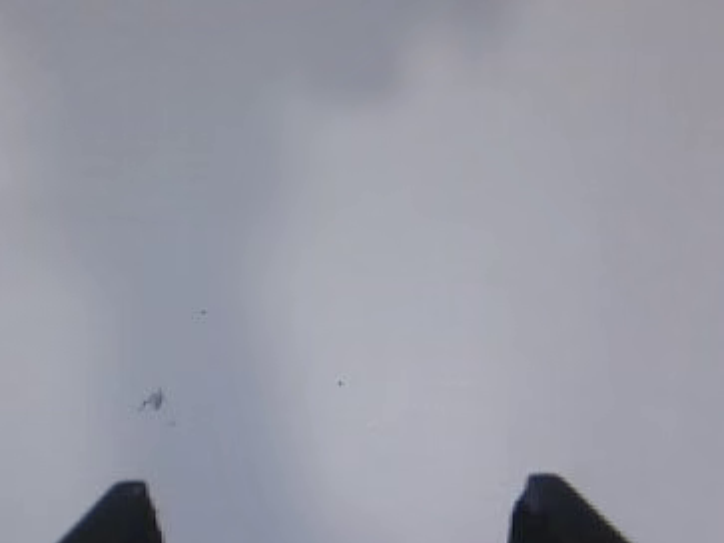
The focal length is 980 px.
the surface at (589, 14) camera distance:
0.280 meters.
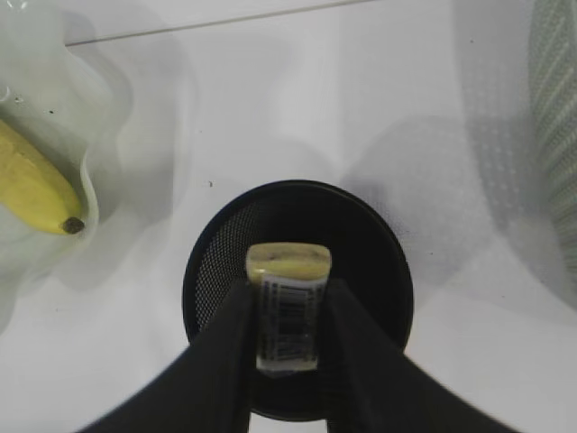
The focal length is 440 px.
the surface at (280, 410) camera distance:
0.149 meters.
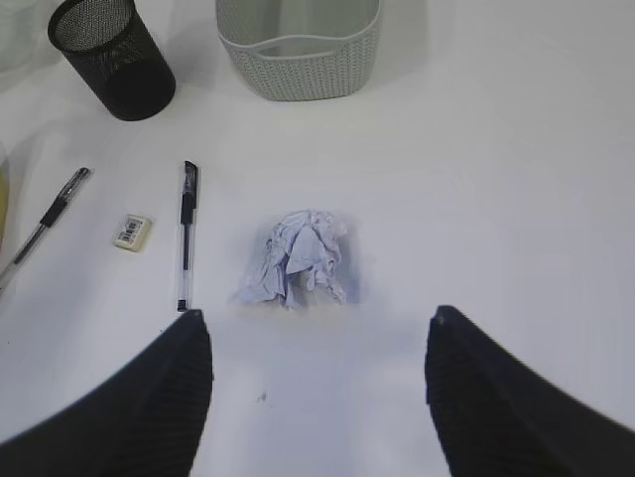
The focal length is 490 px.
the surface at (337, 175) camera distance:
0.461 meters.
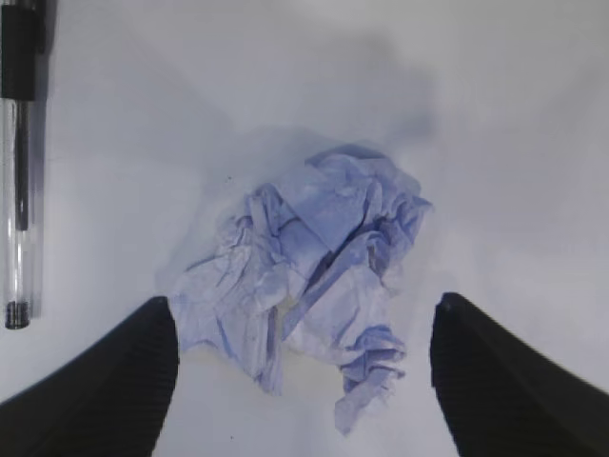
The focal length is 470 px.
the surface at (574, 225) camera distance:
0.193 meters.
